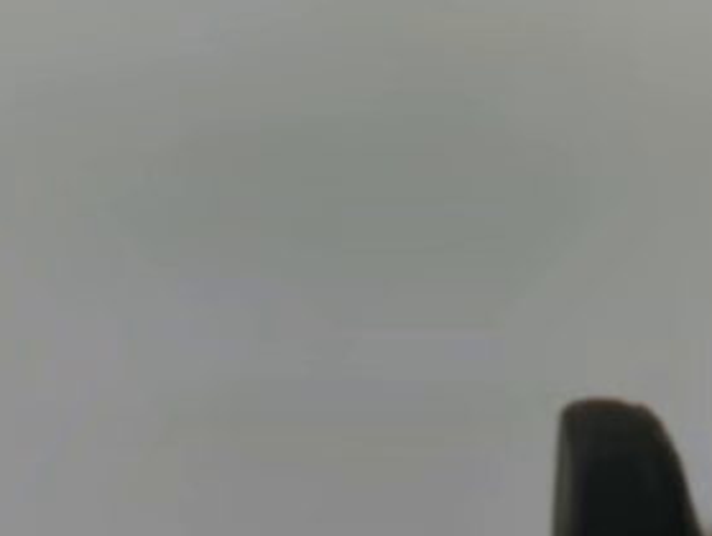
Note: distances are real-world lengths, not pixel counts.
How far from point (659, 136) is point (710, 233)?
0.036 metres

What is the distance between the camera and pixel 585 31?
1.683 feet

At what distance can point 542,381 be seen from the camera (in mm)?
474

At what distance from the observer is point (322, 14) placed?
515mm

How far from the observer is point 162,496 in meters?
0.463

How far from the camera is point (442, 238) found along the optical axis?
0.489 m

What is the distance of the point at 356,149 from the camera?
0.499 m

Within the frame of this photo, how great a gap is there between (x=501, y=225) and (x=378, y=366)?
6.0 centimetres

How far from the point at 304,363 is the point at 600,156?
0.116 m

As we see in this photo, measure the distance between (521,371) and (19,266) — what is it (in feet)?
0.518

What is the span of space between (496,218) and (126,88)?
12.8cm

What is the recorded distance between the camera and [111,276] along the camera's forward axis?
0.485 m

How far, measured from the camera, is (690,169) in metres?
0.497

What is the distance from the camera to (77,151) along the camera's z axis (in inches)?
19.64

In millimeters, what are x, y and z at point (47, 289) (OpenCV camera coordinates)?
(-95, 7, 484)

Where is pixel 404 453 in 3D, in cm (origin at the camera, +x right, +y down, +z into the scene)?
(1.4, 5.5, 46.7)

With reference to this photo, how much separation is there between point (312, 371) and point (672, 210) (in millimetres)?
124

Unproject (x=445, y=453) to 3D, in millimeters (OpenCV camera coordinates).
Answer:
(26, 55, 467)
